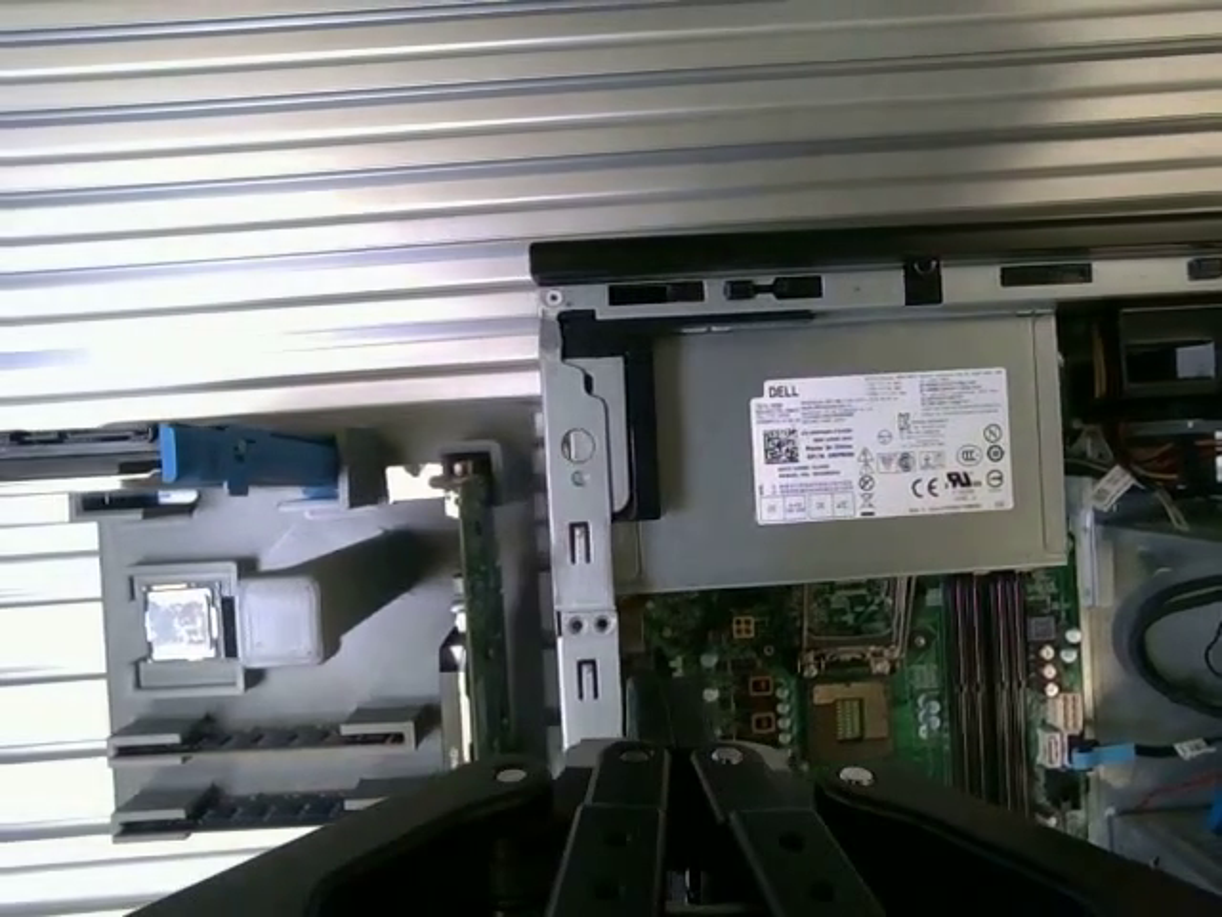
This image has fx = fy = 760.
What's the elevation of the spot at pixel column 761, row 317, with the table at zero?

Around 15.8 cm

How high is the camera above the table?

Around 37.6 cm

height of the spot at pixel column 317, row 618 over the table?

Around 14.2 cm

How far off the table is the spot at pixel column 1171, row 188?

Around 0.0 cm

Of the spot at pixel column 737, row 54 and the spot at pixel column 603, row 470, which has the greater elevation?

The spot at pixel column 603, row 470

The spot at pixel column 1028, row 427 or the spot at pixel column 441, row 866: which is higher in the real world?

The spot at pixel column 441, row 866

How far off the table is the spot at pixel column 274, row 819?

Around 1.8 cm

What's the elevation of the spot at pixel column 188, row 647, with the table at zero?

Around 1.9 cm

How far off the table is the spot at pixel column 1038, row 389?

Around 15.1 cm

